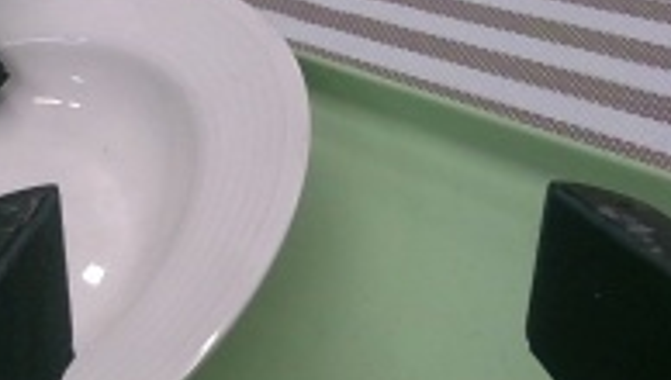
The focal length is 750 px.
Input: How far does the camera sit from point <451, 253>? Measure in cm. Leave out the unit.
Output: 19.4
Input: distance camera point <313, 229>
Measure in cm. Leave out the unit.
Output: 20.7
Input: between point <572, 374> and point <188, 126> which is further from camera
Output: point <188, 126>
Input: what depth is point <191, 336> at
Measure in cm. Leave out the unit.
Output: 14.2
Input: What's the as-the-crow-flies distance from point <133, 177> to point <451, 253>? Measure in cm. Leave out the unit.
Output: 9.5
